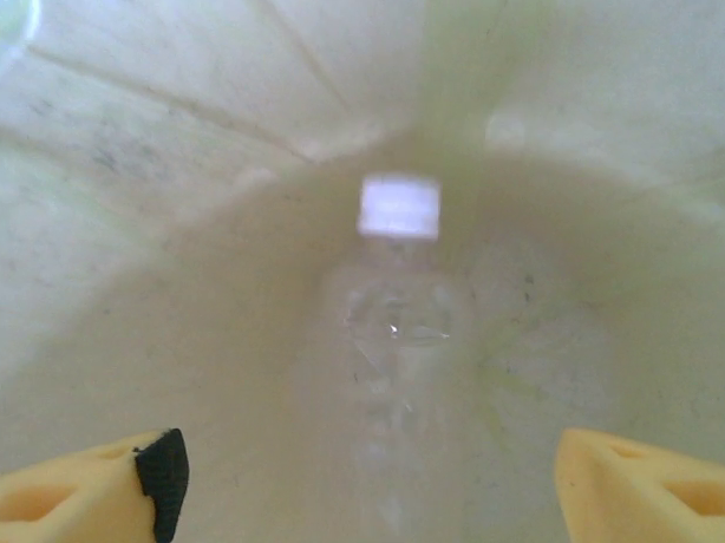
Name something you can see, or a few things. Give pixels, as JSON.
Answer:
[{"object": "blurred clear bottle", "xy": [397, 319]}]

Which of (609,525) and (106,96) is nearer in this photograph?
(609,525)

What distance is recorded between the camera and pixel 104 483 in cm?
6.8

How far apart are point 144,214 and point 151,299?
0.117 ft

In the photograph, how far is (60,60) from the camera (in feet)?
0.377

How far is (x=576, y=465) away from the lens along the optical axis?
8.5cm

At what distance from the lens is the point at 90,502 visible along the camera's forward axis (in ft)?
0.210

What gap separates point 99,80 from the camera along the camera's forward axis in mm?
125

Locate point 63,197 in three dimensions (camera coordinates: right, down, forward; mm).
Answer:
(-84, -21, 130)

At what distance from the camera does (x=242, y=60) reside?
0.150 metres

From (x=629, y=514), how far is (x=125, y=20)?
0.155 meters

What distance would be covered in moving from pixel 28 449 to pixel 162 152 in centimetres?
9.7

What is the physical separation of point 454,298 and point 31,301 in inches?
8.47

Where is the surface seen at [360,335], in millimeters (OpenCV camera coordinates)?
(-1, 36, 263)

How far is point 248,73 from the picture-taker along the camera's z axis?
0.509 ft

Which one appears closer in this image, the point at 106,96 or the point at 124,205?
the point at 106,96

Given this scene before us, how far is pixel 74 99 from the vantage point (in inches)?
4.80

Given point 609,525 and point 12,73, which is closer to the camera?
point 609,525
